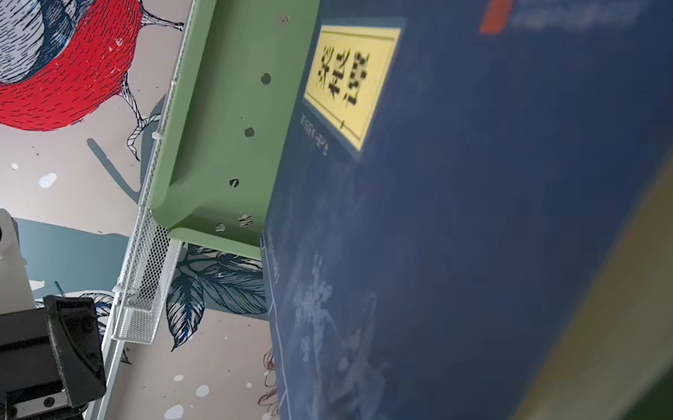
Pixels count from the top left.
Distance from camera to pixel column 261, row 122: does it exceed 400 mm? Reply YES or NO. NO
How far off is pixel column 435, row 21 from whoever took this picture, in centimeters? Pixel column 435, row 21 sits about 8.7 cm away.
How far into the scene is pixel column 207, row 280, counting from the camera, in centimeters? It's about 60.0 cm away.
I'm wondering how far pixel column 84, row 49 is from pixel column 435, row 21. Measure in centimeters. Approximately 52.9 cm.
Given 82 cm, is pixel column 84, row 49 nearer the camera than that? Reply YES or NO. YES
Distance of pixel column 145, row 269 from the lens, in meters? Its depth is about 0.521 m.
